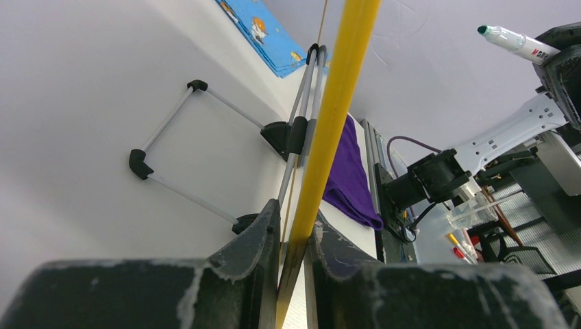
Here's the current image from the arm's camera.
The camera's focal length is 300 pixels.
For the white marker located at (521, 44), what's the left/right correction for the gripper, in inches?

5 in right.

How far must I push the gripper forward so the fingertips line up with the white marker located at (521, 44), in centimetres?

7 cm.

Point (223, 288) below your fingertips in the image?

Yes.

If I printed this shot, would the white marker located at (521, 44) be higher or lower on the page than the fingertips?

Higher.

